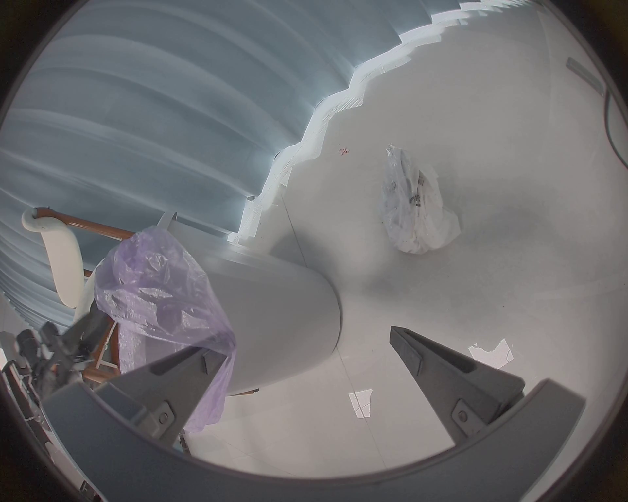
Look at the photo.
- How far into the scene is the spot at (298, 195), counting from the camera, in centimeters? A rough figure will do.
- 43 centimeters
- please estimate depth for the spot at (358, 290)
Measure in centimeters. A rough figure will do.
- 24 centimeters
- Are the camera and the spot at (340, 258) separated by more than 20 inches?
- Nope
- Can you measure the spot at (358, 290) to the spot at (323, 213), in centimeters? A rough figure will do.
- 18 centimeters
